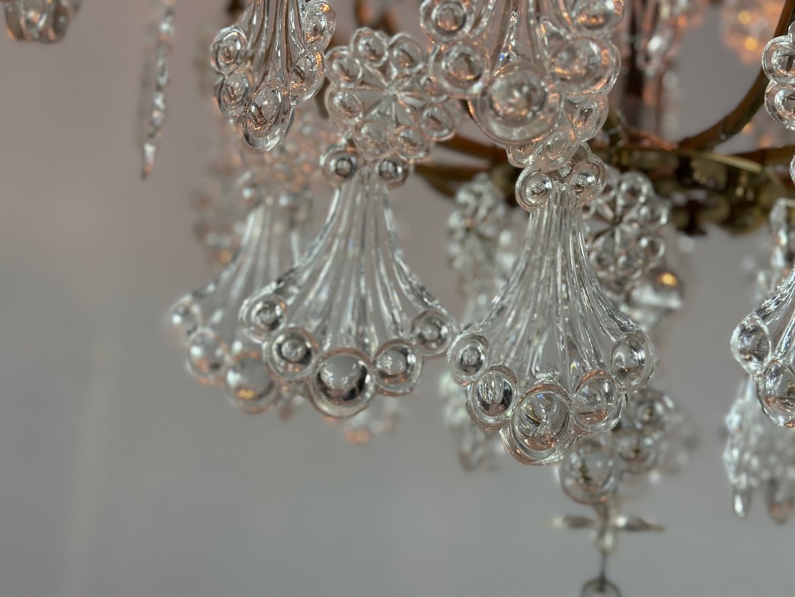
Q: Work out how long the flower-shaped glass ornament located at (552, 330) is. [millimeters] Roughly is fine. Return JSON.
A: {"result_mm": 90}
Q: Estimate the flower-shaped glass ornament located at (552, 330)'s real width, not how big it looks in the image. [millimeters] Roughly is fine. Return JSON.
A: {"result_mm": 52}
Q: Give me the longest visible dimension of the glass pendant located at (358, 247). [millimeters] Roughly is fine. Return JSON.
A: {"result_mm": 121}
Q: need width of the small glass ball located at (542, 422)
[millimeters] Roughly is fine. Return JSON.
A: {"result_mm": 20}
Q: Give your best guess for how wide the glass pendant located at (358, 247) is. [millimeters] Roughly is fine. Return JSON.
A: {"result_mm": 50}
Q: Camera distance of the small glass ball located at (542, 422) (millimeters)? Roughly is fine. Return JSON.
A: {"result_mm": 406}
